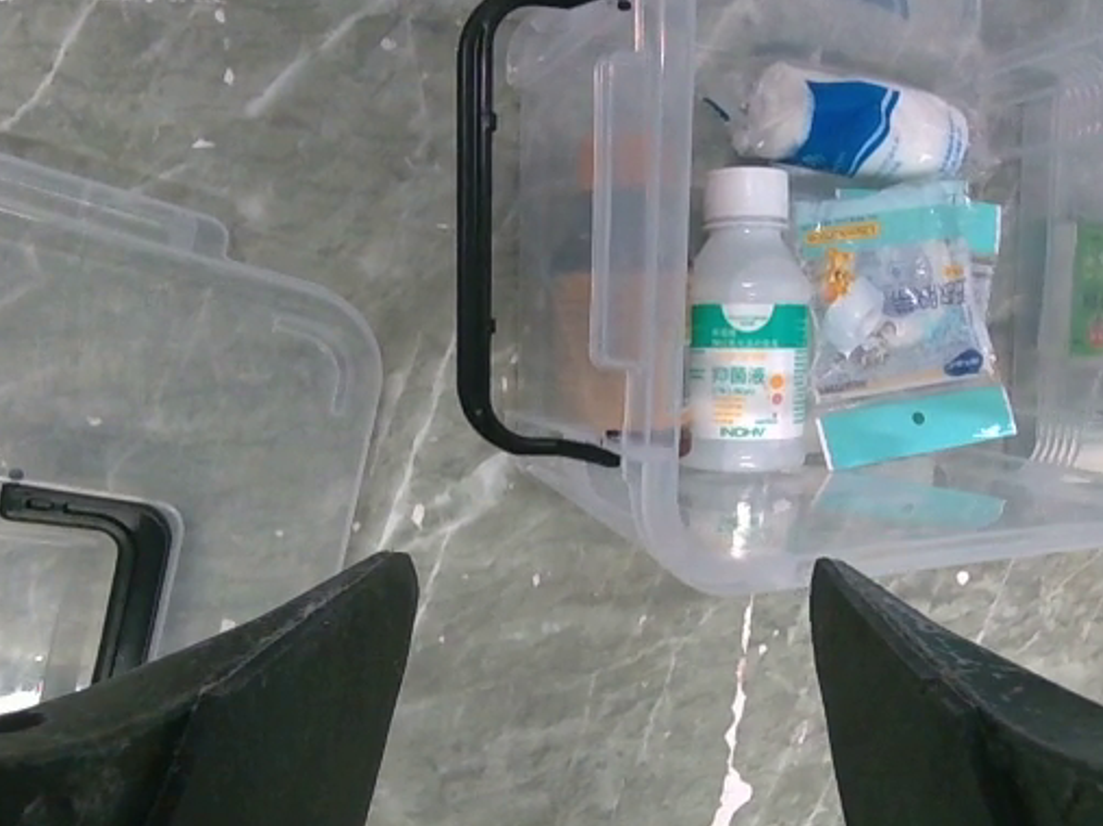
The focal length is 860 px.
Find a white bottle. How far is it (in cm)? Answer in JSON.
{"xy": [749, 290], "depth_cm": 27.4}
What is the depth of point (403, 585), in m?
0.147
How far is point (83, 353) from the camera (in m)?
0.235
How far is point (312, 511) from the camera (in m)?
0.268
